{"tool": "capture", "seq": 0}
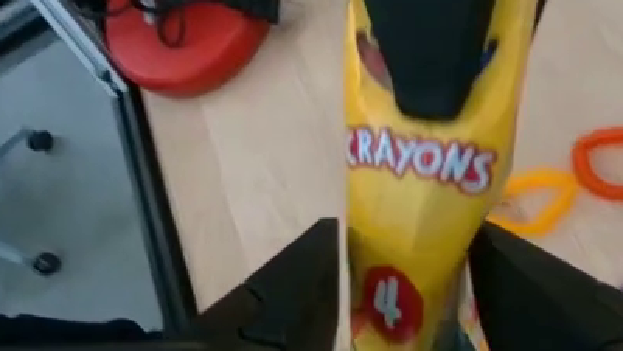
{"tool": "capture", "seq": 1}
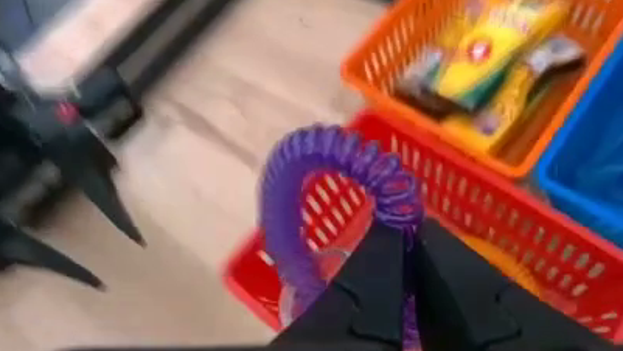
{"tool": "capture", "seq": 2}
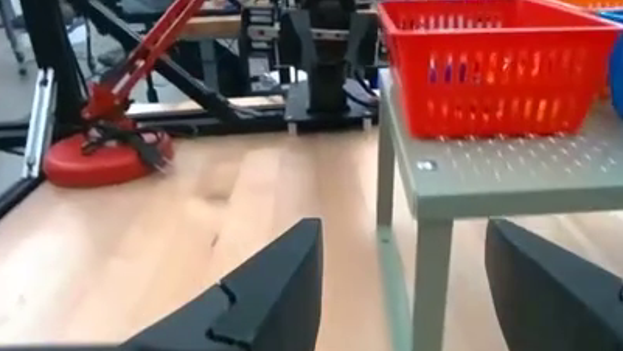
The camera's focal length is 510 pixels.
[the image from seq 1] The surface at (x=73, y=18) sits 66 cm from the camera.
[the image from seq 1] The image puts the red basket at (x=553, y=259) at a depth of 23 cm.
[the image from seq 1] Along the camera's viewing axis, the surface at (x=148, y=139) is 55 cm out.
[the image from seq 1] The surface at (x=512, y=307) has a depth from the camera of 7 cm.
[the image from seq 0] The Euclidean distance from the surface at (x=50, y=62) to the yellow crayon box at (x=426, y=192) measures 192 cm.
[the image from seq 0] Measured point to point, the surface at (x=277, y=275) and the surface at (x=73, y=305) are 159 cm apart.
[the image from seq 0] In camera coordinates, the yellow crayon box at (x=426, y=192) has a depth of 8 cm.
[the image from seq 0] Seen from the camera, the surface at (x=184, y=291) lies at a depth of 38 cm.
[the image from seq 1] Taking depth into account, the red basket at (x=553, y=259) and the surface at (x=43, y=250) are 30 cm apart.
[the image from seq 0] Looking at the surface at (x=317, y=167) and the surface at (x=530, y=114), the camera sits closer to the surface at (x=530, y=114).
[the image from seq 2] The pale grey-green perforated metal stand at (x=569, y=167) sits 21 cm from the camera.
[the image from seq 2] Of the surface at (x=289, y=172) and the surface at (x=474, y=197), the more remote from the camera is the surface at (x=289, y=172).
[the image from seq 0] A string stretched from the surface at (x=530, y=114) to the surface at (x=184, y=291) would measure 27 cm.
